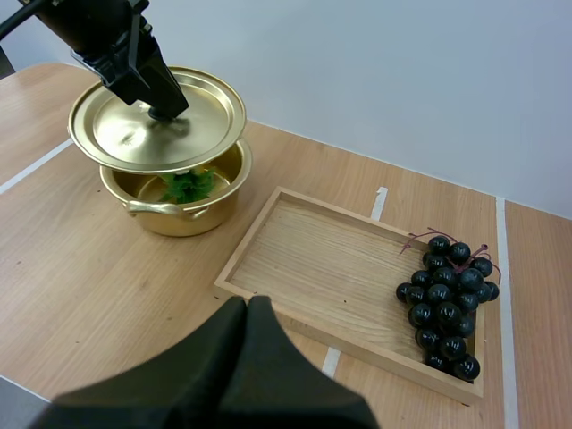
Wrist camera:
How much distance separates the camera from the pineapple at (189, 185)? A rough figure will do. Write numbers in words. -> thirty-nine centimetres
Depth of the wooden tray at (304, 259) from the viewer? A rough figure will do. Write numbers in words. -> thirty-nine centimetres
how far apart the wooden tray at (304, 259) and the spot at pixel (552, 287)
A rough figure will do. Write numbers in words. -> thirty centimetres
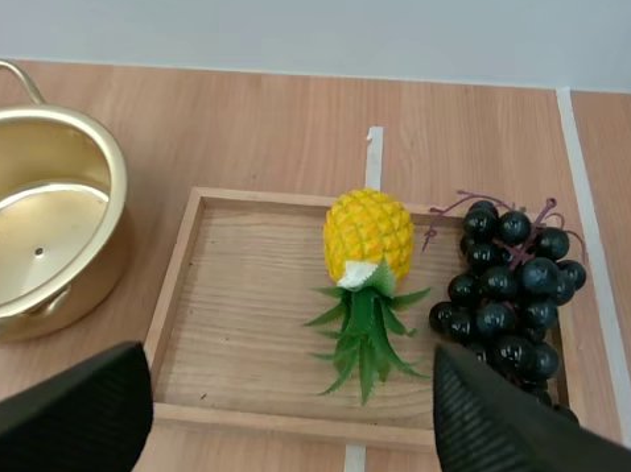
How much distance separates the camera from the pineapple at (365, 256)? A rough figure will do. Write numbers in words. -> thirty centimetres
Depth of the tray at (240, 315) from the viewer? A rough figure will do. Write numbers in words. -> thirty-four centimetres
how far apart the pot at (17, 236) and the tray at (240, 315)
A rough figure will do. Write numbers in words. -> eighteen centimetres
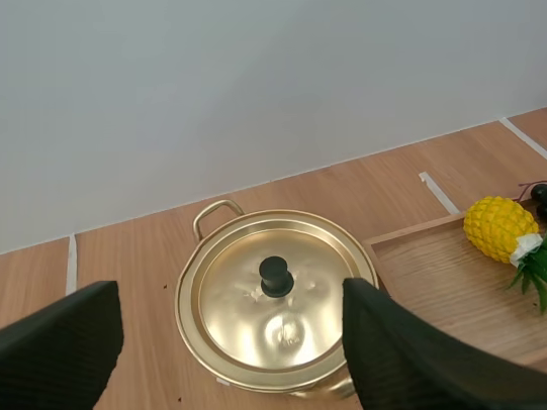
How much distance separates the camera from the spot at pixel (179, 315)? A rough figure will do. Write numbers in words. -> thirty-two centimetres
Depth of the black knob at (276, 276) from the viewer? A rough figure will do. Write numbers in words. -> thirty-one centimetres
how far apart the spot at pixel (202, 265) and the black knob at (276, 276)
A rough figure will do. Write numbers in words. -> eight centimetres
